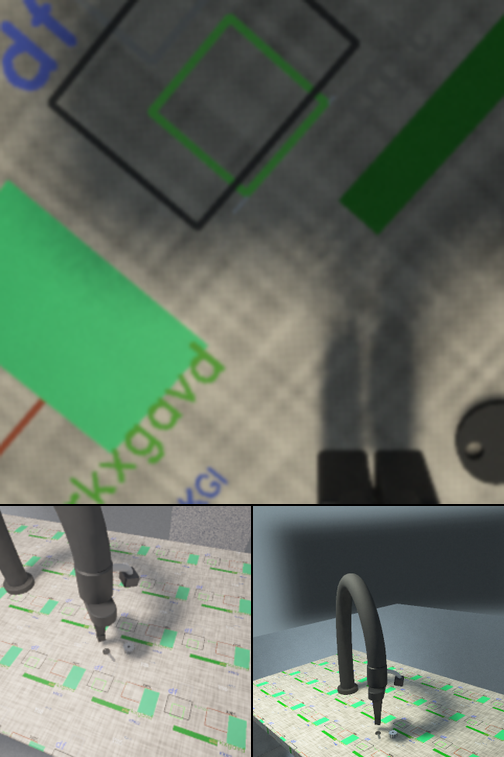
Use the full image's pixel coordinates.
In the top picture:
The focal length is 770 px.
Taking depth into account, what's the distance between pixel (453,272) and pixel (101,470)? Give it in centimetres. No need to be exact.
9 centimetres
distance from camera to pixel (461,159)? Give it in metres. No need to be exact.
0.15 metres
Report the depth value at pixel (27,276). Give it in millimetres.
167 millimetres
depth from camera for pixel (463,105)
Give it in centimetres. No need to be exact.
15 centimetres
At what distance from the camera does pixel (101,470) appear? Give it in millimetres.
175 millimetres
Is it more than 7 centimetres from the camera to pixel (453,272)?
yes
